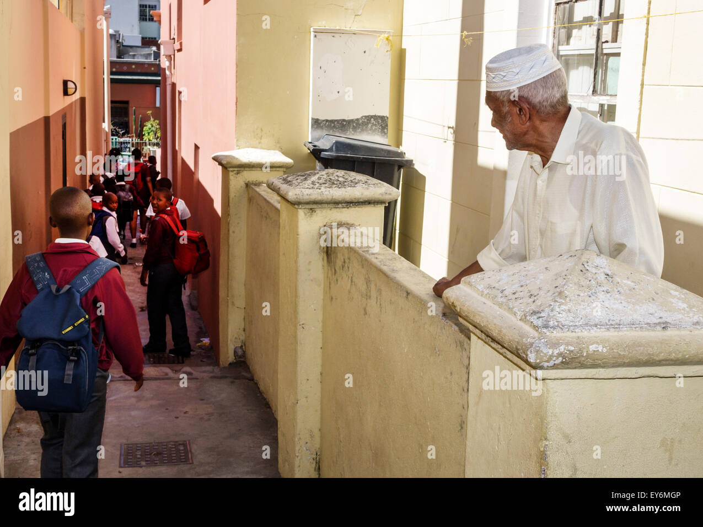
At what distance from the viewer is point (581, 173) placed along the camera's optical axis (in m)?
2.83

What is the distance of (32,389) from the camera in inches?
148

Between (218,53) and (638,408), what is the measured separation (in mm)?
8386

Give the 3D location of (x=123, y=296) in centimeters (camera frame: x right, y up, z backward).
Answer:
(-116, -17, -406)

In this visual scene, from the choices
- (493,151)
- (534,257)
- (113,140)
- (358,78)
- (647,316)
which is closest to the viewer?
(647,316)

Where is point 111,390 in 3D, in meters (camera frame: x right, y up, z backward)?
(-2.13, -1.12, -7.08)

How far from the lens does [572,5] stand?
6.01m

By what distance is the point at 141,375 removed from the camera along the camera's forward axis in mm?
4357

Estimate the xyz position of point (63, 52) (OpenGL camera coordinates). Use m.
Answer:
(-4.44, 3.25, -12.28)

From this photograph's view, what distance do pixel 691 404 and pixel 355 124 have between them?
7.12m

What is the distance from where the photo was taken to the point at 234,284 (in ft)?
26.0

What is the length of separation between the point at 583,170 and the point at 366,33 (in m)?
6.41

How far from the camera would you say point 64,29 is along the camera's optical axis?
1252 cm

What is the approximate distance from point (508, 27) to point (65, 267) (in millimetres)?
4237

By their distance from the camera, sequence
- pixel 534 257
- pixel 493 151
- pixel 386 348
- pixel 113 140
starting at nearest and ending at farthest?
pixel 534 257, pixel 386 348, pixel 493 151, pixel 113 140

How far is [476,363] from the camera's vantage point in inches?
98.5

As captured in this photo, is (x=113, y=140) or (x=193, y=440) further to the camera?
(x=113, y=140)

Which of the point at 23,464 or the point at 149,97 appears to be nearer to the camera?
the point at 23,464

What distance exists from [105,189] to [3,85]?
6.43 meters

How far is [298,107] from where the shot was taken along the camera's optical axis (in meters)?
8.73

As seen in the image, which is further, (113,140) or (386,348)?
(113,140)

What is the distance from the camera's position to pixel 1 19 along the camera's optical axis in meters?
5.60

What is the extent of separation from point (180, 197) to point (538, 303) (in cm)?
1380
